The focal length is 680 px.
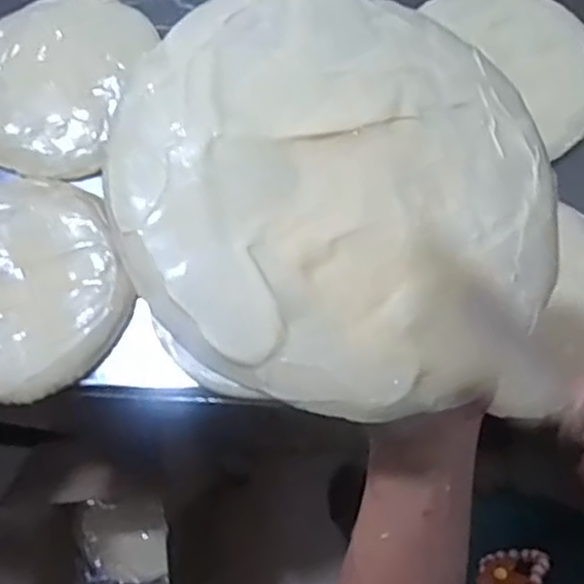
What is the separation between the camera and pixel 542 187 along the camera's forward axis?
0.962 feet

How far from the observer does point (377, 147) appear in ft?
0.893

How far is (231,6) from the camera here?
29.2 cm

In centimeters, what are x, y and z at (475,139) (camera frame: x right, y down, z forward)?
(8.2, -6.8, 29.1)

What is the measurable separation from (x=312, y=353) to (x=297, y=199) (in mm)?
59

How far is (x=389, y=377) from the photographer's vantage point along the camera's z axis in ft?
0.803

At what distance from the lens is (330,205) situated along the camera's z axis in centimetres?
25.9

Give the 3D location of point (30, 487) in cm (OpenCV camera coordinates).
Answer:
(-35.8, 26.9, 100.3)

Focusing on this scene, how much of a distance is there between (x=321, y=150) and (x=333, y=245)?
0.040m

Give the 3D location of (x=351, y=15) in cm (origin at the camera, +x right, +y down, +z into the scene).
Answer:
(2.7, -12.4, 29.5)

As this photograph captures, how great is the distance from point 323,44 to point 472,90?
7.2 cm

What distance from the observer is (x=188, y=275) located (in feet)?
0.804

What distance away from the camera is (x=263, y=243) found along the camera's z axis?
250 millimetres

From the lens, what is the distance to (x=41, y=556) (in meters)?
1.009

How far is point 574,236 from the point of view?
0.578 meters

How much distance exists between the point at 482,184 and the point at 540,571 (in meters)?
0.380
